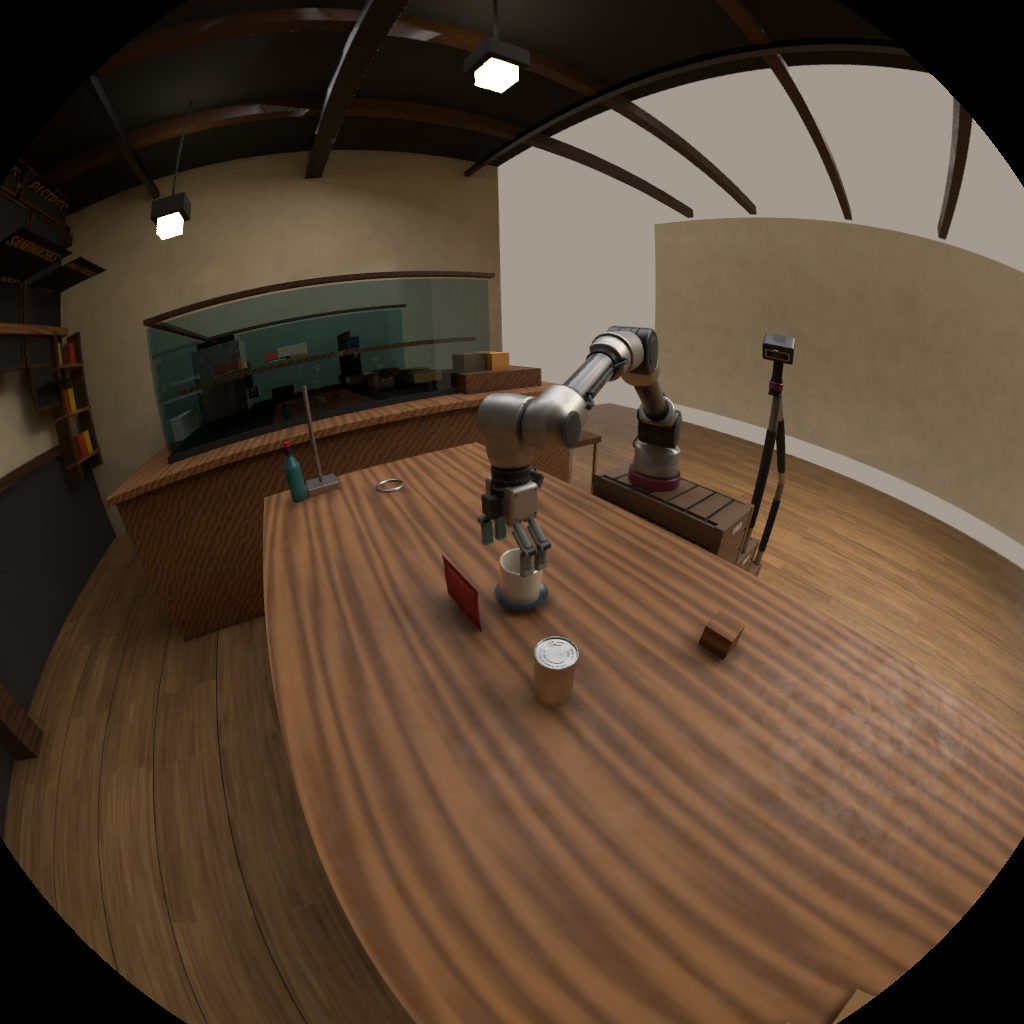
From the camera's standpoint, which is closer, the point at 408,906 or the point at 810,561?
the point at 408,906

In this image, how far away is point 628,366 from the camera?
62.2cm

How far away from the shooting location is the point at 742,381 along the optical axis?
5.843 meters

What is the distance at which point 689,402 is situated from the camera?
23.071ft

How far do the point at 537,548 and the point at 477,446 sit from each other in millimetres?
1155

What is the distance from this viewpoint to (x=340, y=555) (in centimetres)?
87.6

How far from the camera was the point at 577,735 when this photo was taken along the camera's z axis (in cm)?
45.1

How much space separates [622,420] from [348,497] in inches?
207.69

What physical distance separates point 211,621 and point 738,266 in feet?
28.729

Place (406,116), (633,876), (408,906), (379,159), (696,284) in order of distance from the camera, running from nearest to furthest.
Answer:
(408,906)
(633,876)
(406,116)
(379,159)
(696,284)

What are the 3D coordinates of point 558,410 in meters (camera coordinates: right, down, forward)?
(0.062, -0.136, 0.476)

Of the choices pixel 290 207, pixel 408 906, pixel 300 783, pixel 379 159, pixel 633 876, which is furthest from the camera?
pixel 379 159

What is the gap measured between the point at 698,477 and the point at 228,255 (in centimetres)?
560.6

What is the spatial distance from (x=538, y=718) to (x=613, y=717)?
113 mm

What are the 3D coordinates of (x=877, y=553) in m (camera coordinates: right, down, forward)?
(3.165, 0.359, 2.017)

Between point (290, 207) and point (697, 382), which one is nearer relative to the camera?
point (290, 207)

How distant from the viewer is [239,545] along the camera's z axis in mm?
1551

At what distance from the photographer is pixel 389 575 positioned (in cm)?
80.4

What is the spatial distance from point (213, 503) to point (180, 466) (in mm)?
275

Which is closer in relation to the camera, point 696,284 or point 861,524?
point 861,524

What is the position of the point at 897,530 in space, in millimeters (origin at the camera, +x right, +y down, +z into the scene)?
(4050, 194, 2295)

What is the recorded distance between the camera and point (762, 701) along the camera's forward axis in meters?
0.448

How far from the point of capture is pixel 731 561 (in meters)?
1.041
